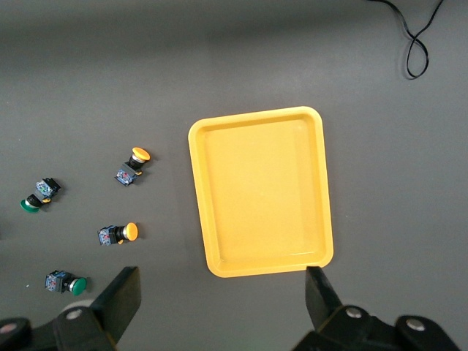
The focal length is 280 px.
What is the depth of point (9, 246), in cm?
65.2
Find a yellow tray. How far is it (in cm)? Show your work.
Position in the image: (259, 164)
Edge pixels: (252, 112), (273, 272)
Span in the image = √((273 - 252)² + (272 - 112)²) = 161 px
True span ≈ 33.0 cm
Depth = focal length × true span / span in the image = 280 × 33.0 / 161 = 57.4 cm
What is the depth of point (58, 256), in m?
0.65
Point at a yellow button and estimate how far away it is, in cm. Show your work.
Position in the image: (142, 153)
Edge pixels: (132, 149), (149, 158)
Span in the image = √((149 - 132)² + (158 - 149)²) = 19 px
True span ≈ 3.8 cm
Depth = focal length × true span / span in the image = 280 × 3.8 / 19 = 56.0 cm
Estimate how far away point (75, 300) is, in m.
0.66
